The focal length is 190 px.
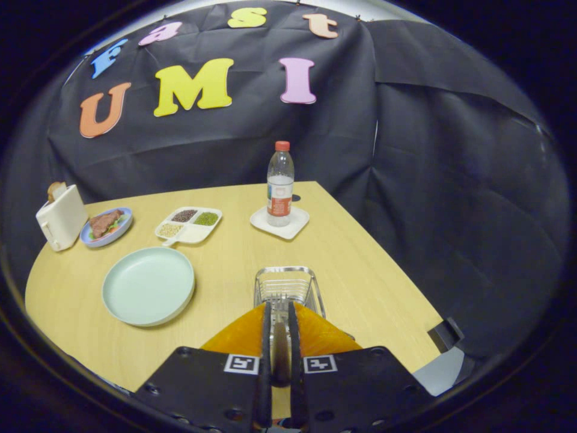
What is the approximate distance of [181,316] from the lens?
9.25 inches

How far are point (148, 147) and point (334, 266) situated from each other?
2.914ft

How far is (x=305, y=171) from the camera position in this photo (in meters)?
0.940

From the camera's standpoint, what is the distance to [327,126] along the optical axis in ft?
2.710

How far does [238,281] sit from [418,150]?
0.851m

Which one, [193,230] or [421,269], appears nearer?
[193,230]

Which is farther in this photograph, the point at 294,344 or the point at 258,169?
the point at 258,169

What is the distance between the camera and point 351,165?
3.041 ft

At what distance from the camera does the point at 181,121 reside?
64.1 centimetres

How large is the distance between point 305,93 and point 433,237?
0.925m

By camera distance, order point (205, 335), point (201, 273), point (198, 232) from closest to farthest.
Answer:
point (205, 335) < point (201, 273) < point (198, 232)

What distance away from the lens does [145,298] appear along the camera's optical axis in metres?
0.242

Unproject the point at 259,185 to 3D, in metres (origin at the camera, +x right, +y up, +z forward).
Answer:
(-0.111, 0.138, 0.742)

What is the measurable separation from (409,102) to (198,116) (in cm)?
93.6

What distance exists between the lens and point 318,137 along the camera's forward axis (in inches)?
33.66

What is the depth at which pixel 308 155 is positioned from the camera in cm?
89.9

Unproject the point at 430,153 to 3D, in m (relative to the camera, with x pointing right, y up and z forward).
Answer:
(0.582, 0.299, 0.590)
